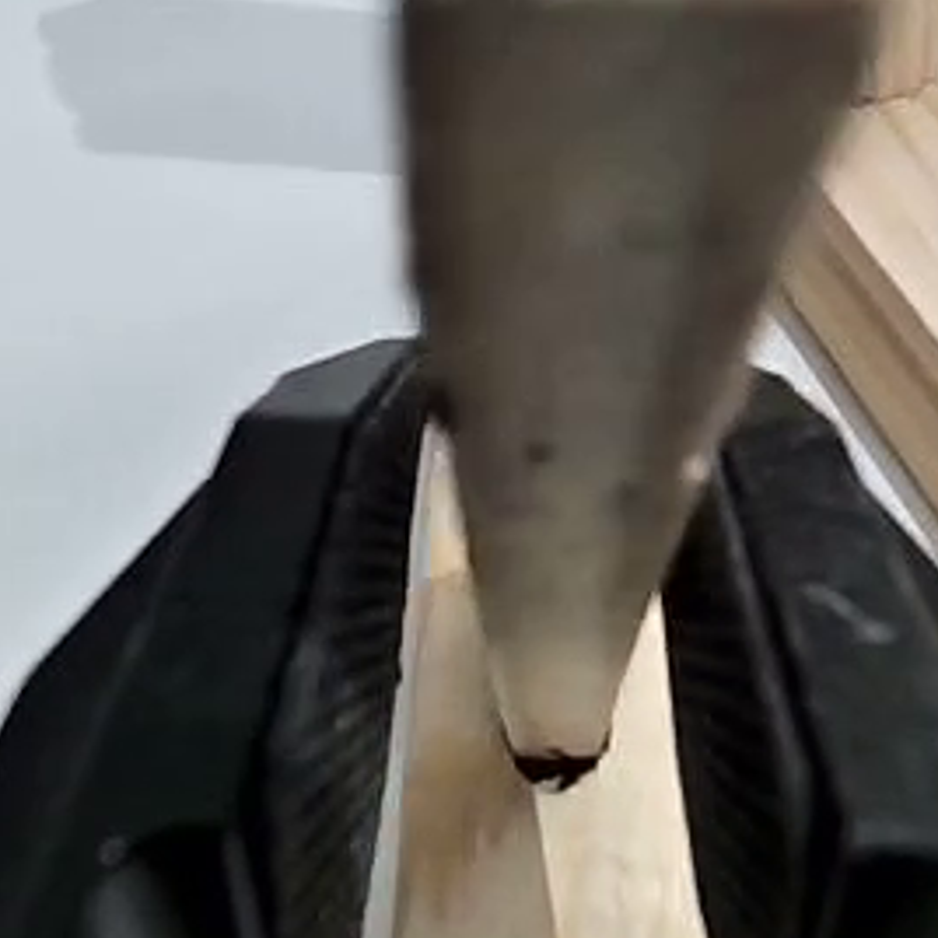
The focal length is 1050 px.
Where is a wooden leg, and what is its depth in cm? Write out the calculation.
Position in the image: (628, 176)
Opposite edges: (404, 126), (841, 126)
Size in the image = 841 - 404 = 437 px
Actual size ≈ 1.5 cm
Depth = focal length × actual size / size in the image = 1050 × 1.5 / 437 = 3.6 cm
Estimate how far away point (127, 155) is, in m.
0.194
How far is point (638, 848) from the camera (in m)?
0.134
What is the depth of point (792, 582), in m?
0.064
